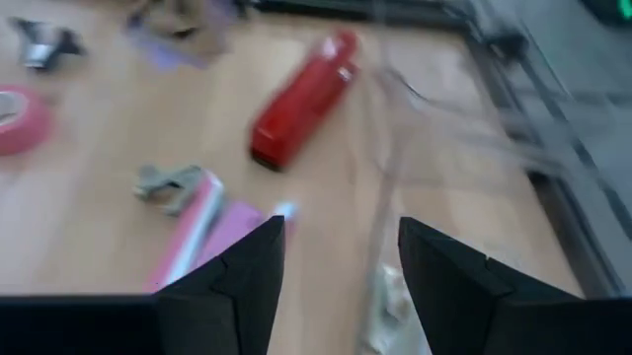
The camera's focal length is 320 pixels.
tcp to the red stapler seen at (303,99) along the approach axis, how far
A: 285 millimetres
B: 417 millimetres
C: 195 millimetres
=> C: 195 millimetres
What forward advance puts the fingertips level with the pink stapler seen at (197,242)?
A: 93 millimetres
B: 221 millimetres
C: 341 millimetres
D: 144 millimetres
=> A: 93 millimetres
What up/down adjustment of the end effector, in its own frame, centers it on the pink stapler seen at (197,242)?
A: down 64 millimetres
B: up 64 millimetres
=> A: down 64 millimetres
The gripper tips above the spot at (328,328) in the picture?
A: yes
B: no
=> A: yes
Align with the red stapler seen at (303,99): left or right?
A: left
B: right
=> A: left
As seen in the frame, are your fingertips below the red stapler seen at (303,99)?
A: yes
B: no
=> A: yes
